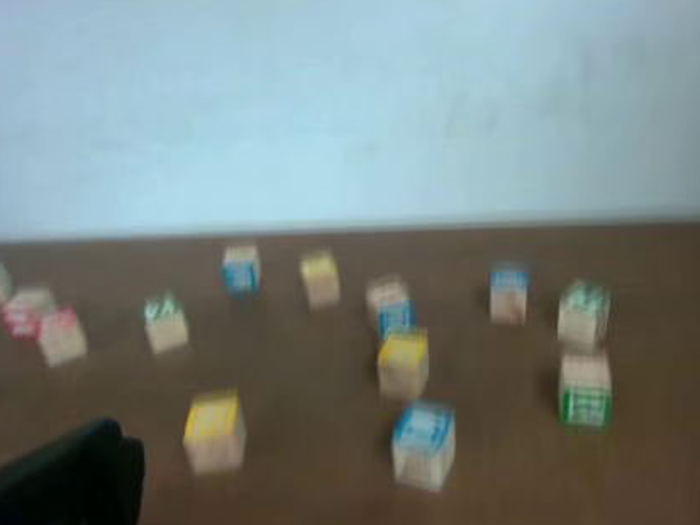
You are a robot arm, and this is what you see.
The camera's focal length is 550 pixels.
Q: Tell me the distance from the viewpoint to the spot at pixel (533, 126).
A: around 570 mm
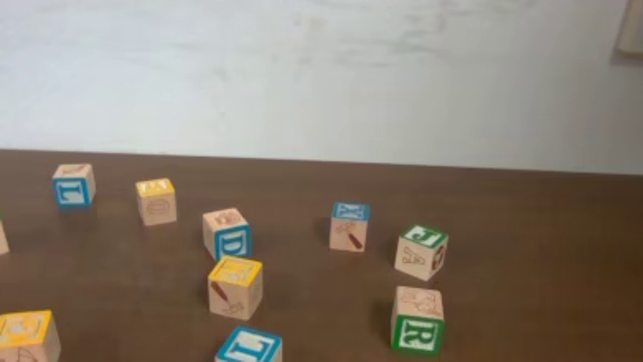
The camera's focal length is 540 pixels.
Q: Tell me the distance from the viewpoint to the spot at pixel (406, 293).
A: around 355 mm
